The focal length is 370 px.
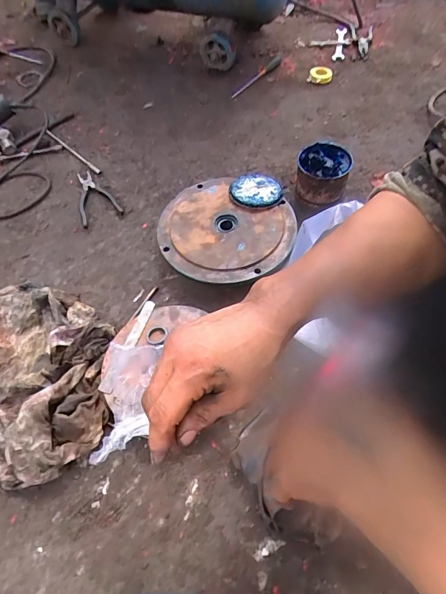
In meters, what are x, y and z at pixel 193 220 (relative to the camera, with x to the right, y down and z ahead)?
(-0.064, -0.165, 0.812)

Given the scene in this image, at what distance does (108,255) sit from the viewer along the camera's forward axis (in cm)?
86.2

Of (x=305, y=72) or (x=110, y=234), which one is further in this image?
(x=305, y=72)

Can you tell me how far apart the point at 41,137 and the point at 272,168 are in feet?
2.197

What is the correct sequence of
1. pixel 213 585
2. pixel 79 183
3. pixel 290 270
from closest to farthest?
pixel 290 270 < pixel 213 585 < pixel 79 183

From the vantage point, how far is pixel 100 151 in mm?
1052

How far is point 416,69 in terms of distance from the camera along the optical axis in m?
1.097

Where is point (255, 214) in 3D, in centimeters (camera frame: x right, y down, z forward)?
(7.0, -17.7, 80.7)

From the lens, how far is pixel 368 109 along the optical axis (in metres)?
1.046

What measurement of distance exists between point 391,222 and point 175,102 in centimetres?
89.9

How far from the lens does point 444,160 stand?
337 mm

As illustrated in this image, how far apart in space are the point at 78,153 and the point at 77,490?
872 mm

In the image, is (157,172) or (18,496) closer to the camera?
(18,496)

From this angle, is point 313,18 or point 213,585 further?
point 313,18

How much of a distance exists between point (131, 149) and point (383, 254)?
875 mm

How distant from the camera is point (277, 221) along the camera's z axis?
2.620ft

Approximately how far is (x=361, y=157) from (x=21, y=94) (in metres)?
1.201

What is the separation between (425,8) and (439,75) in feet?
1.012

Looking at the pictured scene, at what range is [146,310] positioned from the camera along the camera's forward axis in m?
0.712

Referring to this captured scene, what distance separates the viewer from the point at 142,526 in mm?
575

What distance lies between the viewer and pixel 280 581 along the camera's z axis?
1.741 feet

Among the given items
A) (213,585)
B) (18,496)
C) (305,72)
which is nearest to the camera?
(213,585)

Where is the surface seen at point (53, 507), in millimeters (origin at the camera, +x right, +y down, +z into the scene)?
(-271, 338, 601)
